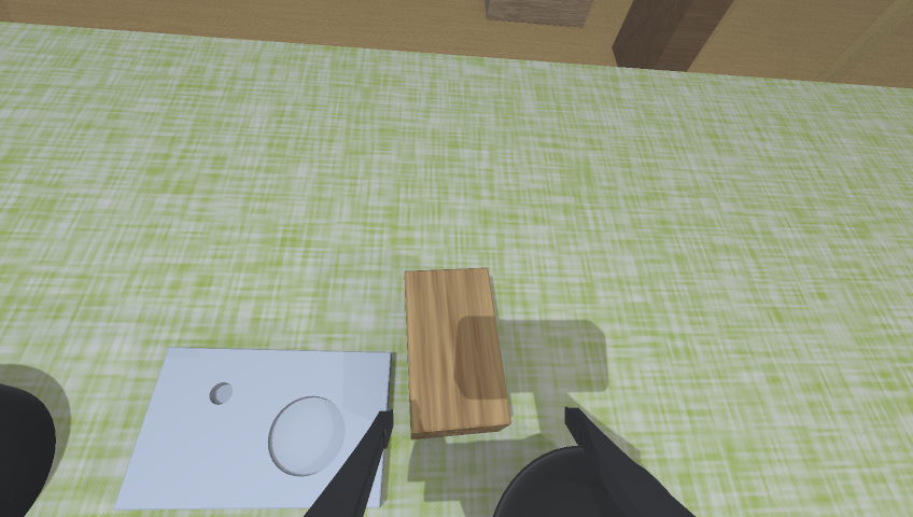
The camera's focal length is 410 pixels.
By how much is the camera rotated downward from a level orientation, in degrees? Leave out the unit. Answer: 61
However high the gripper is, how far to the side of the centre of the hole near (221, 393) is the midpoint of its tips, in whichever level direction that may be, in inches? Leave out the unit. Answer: 5
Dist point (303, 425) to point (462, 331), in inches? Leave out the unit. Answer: 4
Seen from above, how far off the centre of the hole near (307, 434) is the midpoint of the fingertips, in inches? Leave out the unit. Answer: 3
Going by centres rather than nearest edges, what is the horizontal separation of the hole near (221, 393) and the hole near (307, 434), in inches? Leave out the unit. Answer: 2
